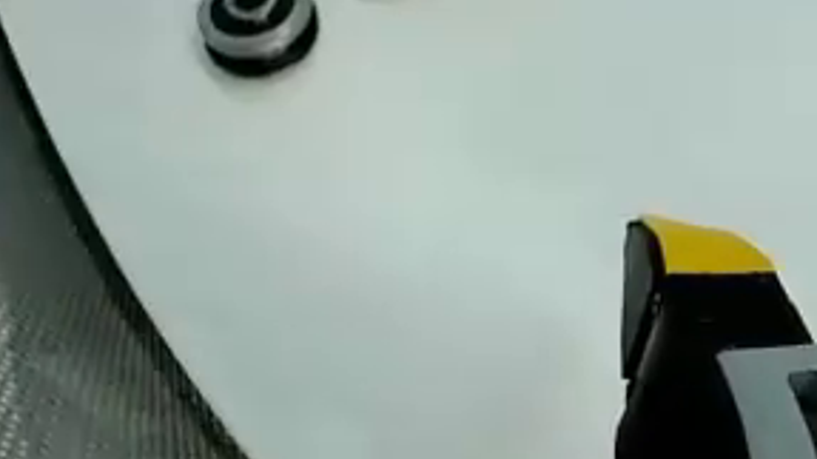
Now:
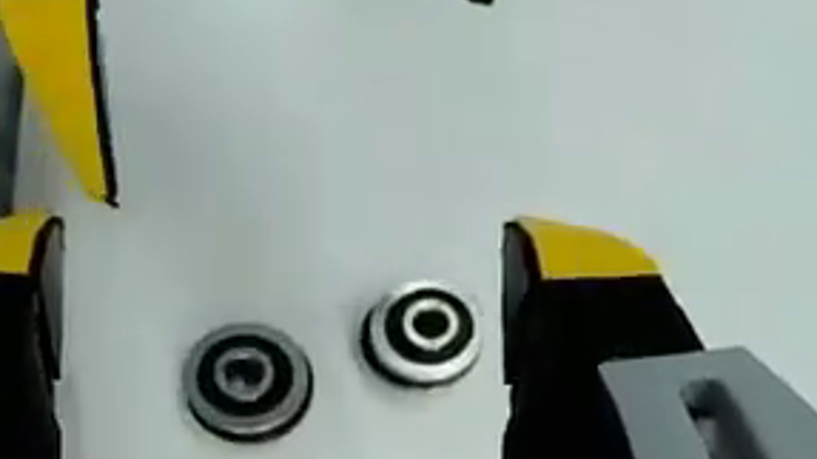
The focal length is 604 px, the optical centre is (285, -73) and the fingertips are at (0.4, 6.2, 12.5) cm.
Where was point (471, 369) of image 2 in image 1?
out of view
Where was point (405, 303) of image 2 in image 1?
out of view
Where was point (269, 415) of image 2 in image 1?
[285, 27]
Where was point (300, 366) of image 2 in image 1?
out of view
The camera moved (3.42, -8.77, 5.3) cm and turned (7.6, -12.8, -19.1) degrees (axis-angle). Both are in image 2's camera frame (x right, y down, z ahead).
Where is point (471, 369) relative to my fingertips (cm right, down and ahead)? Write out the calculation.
In image 1: out of view, so can't triangulate
Estimated depth ≈ 16.1 cm
Right of the camera ≈ 6.4 cm
Down from the camera ≈ 15.3 cm
Offset = (right, down, depth) − fingertips = (6.4, 15.3, 16.1) − (0.4, 6.2, 12.5) = (6.0, 9.1, 3.6) cm
Would the fingertips close on that exact spot? no
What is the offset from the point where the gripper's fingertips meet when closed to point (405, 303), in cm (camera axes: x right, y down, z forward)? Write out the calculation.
In image 1: out of view, so can't triangulate
Estimated depth ≈ 17.9 cm
Right of the camera ≈ 4.2 cm
Down from the camera ≈ 13.1 cm
Offset = (right, down, depth) − fingertips = (4.2, 13.1, 17.9) − (0.4, 6.2, 12.5) = (3.8, 6.9, 5.4) cm
Would the fingertips close on that exact spot? no
